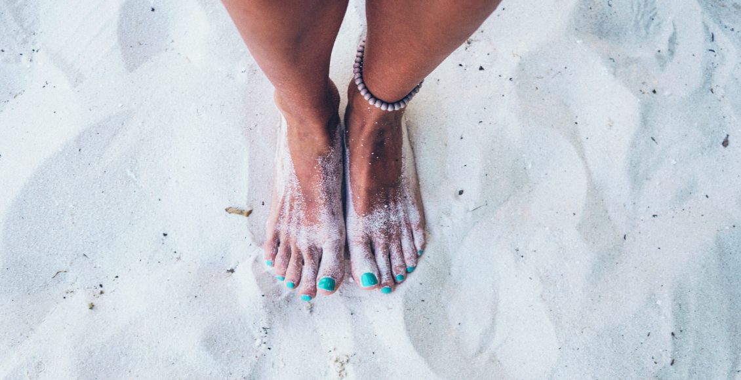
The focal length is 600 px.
Taking depth into account, what's the distance between the anklet at x=368, y=92 and the spot at pixel x=344, y=257?
Around 0.198 meters
How far away does the spot at pixel x=344, y=257 sit from the point where this was shot?
Around 0.682 meters
How much distance separates the camera from the anklet at x=368, y=92?
Around 0.587 meters
What's the spatial distance between the spot at pixel x=539, y=110 and the spot at pixel x=33, y=0?
Around 0.636 meters
